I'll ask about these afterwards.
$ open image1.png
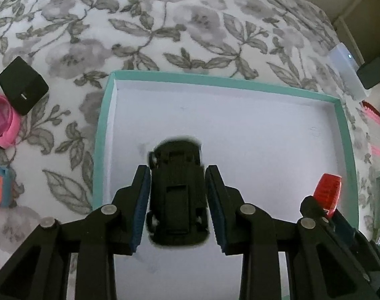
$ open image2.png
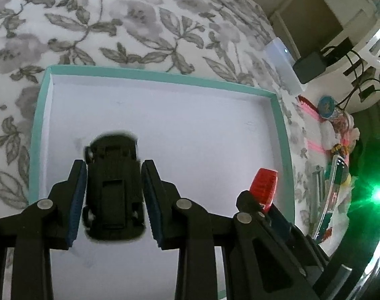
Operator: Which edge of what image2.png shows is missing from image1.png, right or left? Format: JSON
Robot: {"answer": "right"}
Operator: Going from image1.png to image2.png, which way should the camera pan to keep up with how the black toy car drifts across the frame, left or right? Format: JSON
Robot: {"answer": "left"}
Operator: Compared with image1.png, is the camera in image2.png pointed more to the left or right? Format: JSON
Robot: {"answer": "right"}
